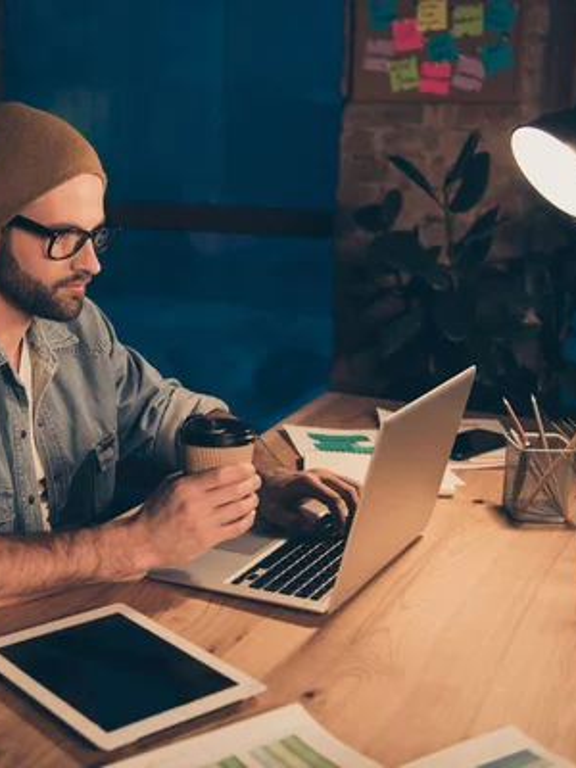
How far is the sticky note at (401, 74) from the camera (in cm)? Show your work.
Endpoints: (401, 58), (405, 91)
Actual size: about 9.7 cm
Size in pixels = sqrt((405 - 401)^2 + (91 - 58)^2) = 33 px
Focal length: about 1110 px
Distance from the camera = focal length * actual size / size in pixels = 1110 * 9.7 / 33 = 326.3 cm
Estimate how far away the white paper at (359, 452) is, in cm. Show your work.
Endpoints: (292, 445), (450, 470)
Actual size: about 26.7 cm
Size in pixels = sqrt((450 - 292)^2 + (470 - 445)^2) = 160 px
Distance from the camera = focal length * actual size / size in pixels = 1110 * 26.7 / 160 = 185.2 cm
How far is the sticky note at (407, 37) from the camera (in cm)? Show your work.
Endpoints: (407, 18), (407, 52)
Actual size: about 9.8 cm
Size in pixels = 52 - 18 = 34 px
Distance from the camera = focal length * actual size / size in pixels = 1110 * 9.8 / 34 = 319.9 cm
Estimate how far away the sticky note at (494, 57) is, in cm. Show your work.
Endpoints: (480, 60), (512, 50)
Actual size: about 9.4 cm
Size in pixels = sqrt((512 - 480)^2 + (60 - 50)^2) = 34 px
Distance from the camera = focal length * actual size / size in pixels = 1110 * 9.4 / 34 = 306.9 cm
